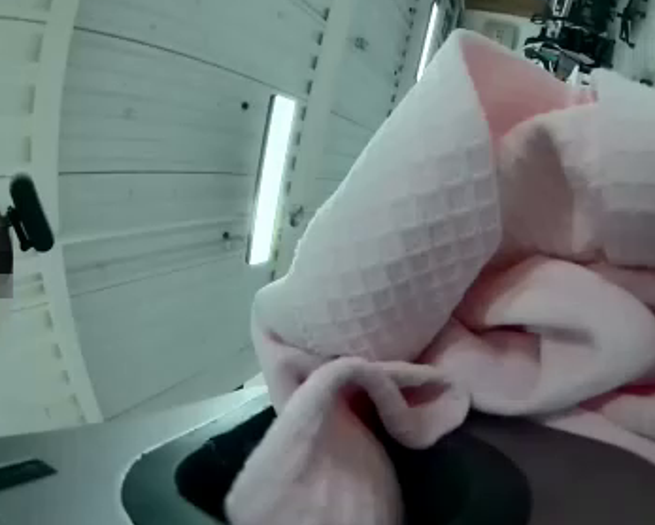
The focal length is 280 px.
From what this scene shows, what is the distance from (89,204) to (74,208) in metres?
0.10

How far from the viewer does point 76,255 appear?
156.9 cm

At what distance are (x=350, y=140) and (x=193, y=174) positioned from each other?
2.43 meters

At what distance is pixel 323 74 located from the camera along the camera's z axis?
8.816ft

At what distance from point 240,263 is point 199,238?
2.194 ft

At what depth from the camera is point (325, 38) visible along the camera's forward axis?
2.53m

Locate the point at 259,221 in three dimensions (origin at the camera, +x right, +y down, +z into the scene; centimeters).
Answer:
(-54.4, -32.2, 223.4)

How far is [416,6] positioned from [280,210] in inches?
171.88

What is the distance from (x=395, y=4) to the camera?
10.787ft

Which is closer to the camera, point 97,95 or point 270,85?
point 97,95

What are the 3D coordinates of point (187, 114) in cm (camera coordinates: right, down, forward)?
(-103.4, -108.3, 183.3)

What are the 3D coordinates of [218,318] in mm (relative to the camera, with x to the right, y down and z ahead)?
(-1215, 626, 3050)

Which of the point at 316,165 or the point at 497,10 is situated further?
the point at 497,10

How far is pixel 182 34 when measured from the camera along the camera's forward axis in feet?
4.91

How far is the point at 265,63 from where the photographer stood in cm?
215.5

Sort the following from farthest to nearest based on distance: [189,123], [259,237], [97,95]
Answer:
1. [259,237]
2. [189,123]
3. [97,95]

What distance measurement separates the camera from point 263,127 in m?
2.48

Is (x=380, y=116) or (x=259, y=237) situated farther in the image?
(x=380, y=116)

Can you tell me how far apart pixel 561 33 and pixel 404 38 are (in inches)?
111.57

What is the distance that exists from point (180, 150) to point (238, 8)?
3.974ft

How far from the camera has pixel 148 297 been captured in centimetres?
218.8

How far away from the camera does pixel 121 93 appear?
1394 mm

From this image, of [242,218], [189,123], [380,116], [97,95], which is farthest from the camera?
[380,116]
